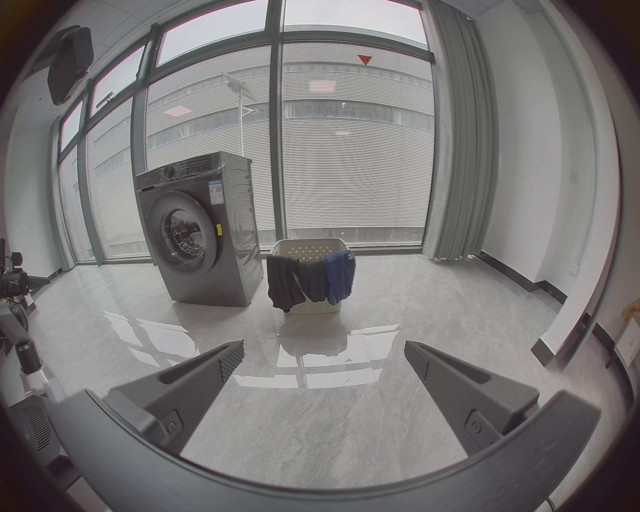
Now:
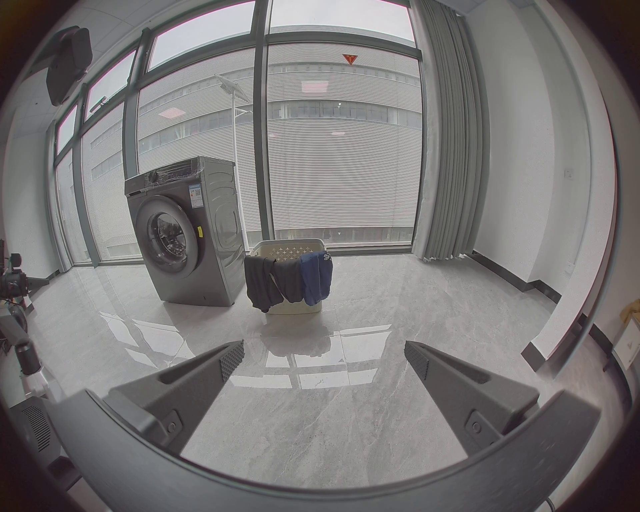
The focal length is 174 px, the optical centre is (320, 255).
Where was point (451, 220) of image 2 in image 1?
[462, 221]
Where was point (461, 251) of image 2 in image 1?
[470, 252]
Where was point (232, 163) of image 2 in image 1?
[248, 160]
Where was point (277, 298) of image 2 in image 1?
[299, 298]
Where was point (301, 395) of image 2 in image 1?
[329, 394]
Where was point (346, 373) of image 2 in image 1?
[372, 371]
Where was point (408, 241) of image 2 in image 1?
[417, 241]
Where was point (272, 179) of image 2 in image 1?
[286, 178]
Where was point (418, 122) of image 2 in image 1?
[425, 123]
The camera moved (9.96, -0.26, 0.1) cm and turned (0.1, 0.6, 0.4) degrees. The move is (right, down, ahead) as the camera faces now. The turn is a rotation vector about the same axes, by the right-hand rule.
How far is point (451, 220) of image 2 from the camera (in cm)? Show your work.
Match in image 1: (462, 221)
Lens distortion: too large to triangulate
Depth by eye ≈ 131.7 cm
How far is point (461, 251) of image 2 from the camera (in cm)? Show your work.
Match in image 1: (470, 252)
Lens distortion: too large to triangulate
Depth by eye ≈ 151.5 cm
